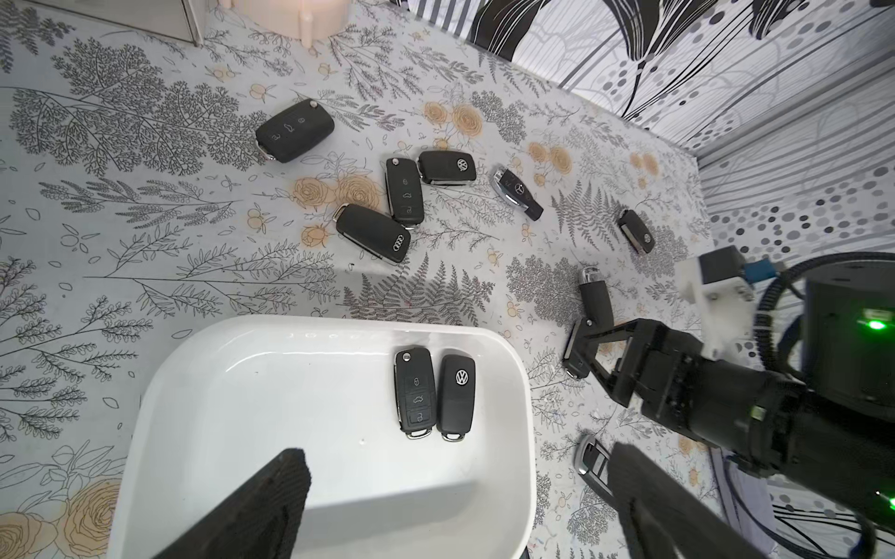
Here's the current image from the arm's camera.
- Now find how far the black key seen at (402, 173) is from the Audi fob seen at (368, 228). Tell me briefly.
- I get 6.8 centimetres.
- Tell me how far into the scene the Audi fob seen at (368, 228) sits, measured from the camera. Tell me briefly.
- Its depth is about 28.3 centimetres.
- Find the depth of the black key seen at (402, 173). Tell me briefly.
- I'd say 31.3 centimetres.
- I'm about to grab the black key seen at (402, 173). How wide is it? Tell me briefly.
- I'd put it at 3.3 centimetres.
